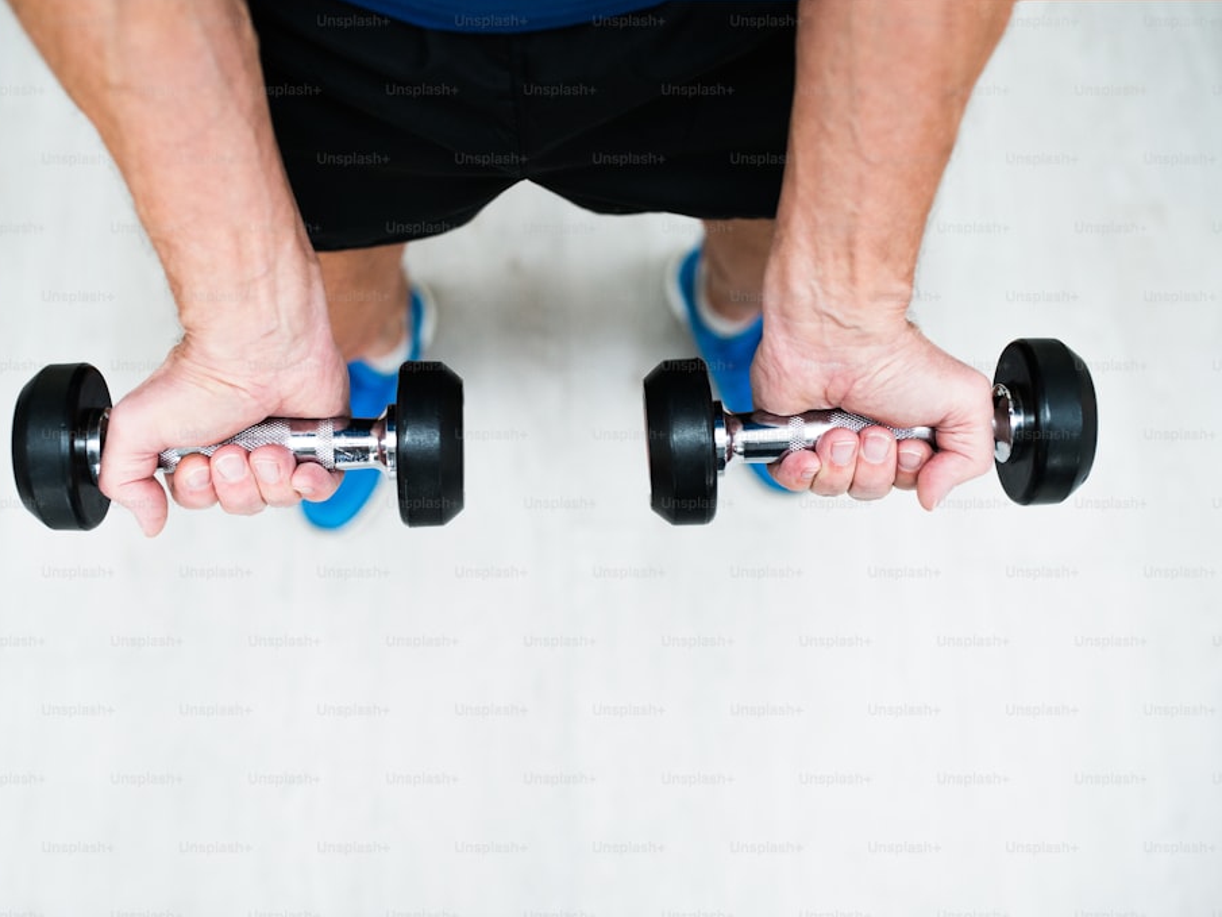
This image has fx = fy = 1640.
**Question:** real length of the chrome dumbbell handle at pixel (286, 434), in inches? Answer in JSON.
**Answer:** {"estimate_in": 6.8}

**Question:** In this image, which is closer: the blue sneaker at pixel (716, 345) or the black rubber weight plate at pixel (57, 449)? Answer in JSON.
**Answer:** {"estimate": "black rubber weight plate"}

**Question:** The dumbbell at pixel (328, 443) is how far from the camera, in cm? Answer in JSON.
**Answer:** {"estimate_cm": 90.8}

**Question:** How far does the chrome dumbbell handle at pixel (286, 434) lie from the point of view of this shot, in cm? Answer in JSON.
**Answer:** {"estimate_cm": 90.9}

